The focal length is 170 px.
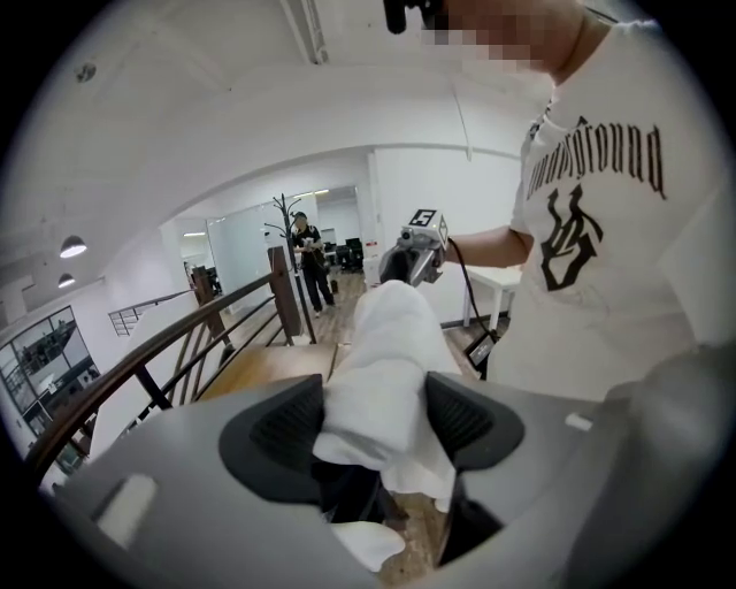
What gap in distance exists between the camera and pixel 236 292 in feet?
3.705

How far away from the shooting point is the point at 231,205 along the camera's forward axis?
2902 millimetres

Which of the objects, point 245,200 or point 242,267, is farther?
point 242,267

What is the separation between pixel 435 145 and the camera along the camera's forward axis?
1441mm

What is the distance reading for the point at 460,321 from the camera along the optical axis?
217.0 centimetres

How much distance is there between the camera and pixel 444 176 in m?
1.585

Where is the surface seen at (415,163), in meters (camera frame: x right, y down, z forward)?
(0.464, -1.331, 1.539)

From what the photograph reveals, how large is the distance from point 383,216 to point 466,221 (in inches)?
37.56

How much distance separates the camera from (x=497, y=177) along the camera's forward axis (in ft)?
5.135

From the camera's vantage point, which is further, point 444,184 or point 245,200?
point 245,200

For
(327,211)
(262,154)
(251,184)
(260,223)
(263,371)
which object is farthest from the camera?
(327,211)

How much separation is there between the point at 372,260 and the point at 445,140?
1976mm

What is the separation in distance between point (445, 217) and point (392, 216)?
593mm

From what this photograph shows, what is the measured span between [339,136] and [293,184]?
199.2 centimetres

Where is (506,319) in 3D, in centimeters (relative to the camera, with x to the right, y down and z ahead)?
(193.8, 39.8, 210.2)

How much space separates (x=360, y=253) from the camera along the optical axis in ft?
20.046

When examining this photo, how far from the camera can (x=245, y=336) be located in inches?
104.14

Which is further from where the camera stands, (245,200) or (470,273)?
(245,200)

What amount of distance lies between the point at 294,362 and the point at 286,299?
1.339 metres

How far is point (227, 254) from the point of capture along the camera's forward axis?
344.6 cm

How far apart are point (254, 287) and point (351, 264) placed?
16.249 feet

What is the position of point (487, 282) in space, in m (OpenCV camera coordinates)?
(1.167, -0.092, 1.559)

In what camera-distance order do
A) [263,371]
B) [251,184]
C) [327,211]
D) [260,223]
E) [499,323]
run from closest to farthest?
[263,371], [499,323], [251,184], [260,223], [327,211]
